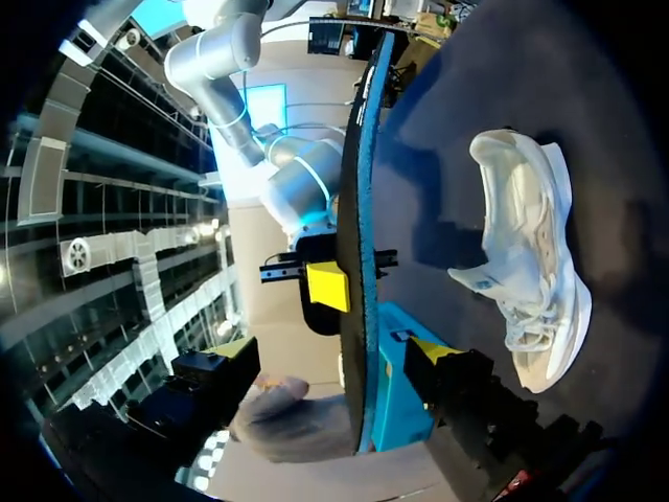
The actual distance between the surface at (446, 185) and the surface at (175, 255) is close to 571 centimetres.
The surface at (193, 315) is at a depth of 483 centimetres.
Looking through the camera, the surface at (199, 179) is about 491 centimetres away.
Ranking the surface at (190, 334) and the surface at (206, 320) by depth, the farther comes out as the surface at (206, 320).
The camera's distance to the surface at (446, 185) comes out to 39 centimetres.
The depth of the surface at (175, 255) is 440 centimetres.
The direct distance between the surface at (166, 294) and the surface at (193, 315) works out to 108 centimetres.
